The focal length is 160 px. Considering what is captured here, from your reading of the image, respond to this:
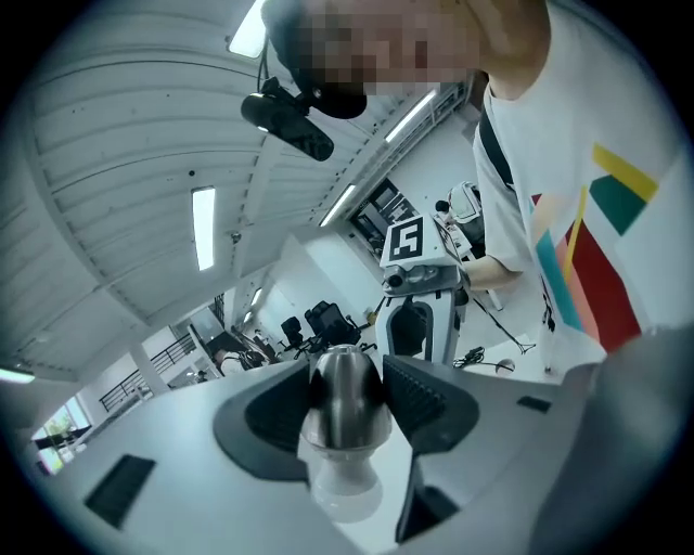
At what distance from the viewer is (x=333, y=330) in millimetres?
2660

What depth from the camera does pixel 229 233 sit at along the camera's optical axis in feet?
6.122

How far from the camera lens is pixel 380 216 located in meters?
5.015

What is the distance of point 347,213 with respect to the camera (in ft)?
16.129

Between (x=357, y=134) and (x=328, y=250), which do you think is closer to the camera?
(x=357, y=134)

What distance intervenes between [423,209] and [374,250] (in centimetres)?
194.9

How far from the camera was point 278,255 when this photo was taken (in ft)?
13.022

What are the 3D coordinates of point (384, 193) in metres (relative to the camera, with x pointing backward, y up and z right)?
(-4.621, 2.602, 1.155)

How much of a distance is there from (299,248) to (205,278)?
2014mm

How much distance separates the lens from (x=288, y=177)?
212.2 centimetres

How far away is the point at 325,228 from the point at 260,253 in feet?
6.017

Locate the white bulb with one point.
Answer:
(345,489)

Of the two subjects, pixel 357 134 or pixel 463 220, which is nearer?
pixel 463 220

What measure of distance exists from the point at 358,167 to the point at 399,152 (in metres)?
1.822

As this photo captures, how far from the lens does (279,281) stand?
174.67 inches

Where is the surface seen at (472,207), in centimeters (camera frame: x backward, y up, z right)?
(-147.1, 78.5, 139.1)

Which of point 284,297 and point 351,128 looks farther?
point 284,297

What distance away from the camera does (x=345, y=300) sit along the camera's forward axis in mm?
3597
